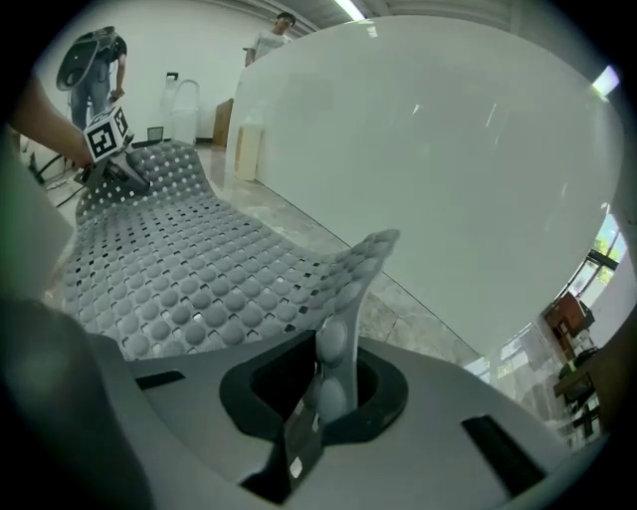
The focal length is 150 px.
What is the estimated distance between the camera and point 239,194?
0.389 m

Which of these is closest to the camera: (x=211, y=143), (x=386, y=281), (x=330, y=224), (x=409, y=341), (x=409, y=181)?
(x=409, y=341)

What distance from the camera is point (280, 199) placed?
43.4 centimetres

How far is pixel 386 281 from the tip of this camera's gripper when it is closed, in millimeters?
213

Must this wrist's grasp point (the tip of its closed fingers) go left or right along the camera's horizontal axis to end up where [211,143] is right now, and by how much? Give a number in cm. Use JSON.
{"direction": "left", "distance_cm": 170.9}

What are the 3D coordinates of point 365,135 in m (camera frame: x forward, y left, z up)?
(0.234, -0.086, 0.225)

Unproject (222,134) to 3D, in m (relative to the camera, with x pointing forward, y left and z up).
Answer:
(1.450, 1.283, 1.576)

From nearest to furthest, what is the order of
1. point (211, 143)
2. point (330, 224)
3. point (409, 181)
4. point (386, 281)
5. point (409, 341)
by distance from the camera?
point (409, 341)
point (409, 181)
point (386, 281)
point (330, 224)
point (211, 143)

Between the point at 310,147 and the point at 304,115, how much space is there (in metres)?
0.101

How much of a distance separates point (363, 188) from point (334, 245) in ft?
0.422

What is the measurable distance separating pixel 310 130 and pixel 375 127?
17.5 cm

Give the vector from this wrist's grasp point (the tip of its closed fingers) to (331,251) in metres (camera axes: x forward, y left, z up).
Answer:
(0.188, -0.030, 0.060)

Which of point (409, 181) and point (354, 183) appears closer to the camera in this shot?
point (409, 181)

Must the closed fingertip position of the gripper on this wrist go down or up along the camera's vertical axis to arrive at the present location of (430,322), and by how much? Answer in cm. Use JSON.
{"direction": "down", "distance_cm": 6.6}

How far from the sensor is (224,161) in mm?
705

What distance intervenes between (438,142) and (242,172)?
58.3 cm

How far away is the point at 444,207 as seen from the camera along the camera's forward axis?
0.618 ft

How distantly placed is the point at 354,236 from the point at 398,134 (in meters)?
0.210

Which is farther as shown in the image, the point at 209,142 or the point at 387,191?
the point at 209,142

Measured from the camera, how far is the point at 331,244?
315 millimetres

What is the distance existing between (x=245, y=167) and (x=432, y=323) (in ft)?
2.288

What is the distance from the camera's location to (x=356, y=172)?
27.1 cm

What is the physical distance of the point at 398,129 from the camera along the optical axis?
0.193 metres

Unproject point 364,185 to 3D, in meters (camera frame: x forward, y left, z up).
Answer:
(0.269, -0.086, 0.134)

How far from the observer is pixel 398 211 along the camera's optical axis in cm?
24.1

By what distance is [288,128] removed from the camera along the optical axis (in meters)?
0.354

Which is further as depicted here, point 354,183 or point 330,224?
point 330,224
